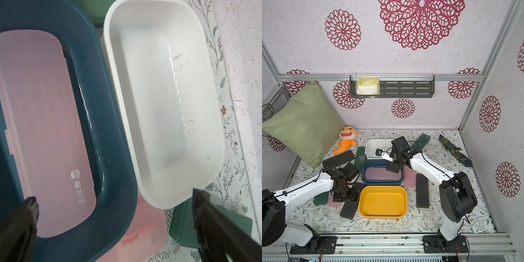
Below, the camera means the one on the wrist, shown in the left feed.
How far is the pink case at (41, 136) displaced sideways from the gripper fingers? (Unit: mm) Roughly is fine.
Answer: 84 millimetres to the left
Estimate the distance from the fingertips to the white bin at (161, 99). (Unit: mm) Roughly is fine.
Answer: around 217 millimetres
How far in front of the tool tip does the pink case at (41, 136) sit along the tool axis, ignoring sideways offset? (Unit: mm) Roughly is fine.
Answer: around 87 millimetres
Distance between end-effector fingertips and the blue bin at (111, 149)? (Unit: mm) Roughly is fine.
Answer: around 100 millimetres
